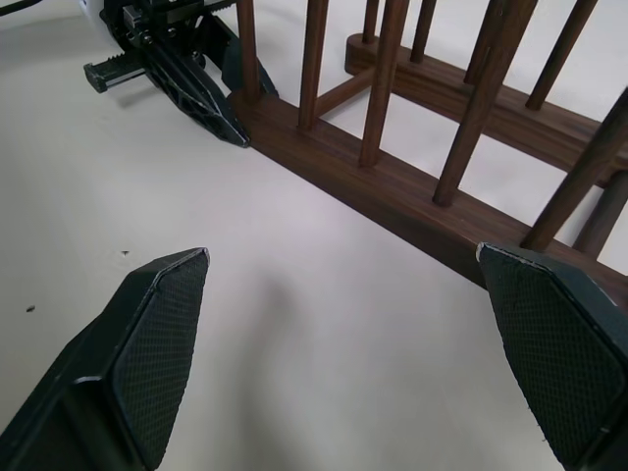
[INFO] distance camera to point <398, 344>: 5.5 inches
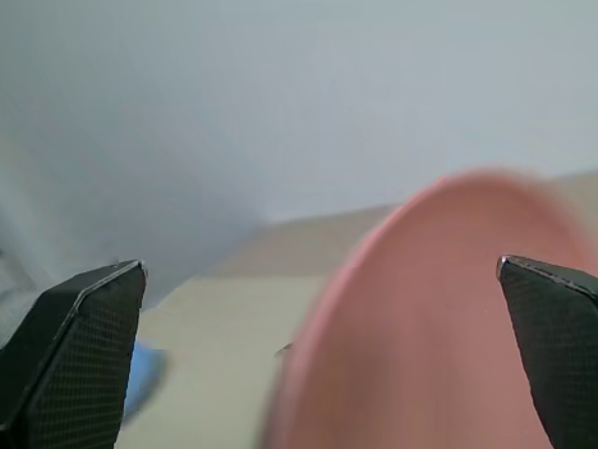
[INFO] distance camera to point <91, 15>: 35.5 inches
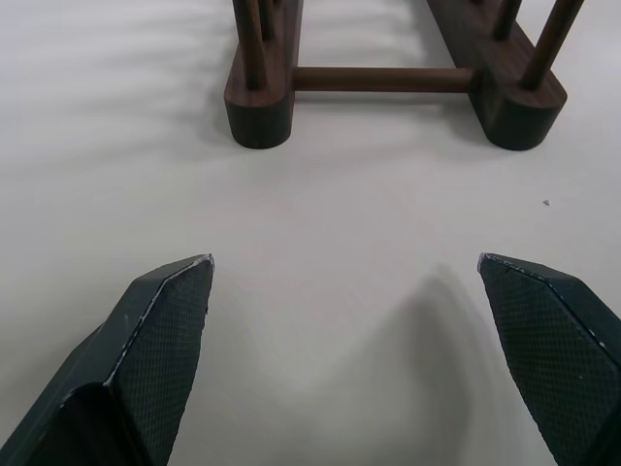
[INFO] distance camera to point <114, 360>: 2.2 inches
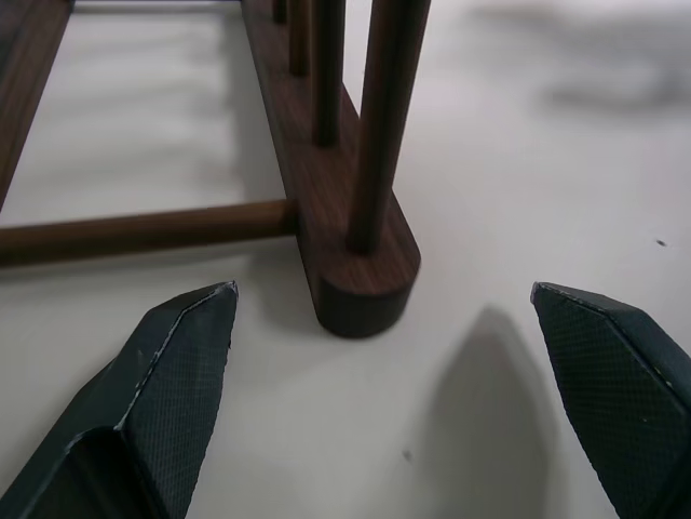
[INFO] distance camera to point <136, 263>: 4.4 inches
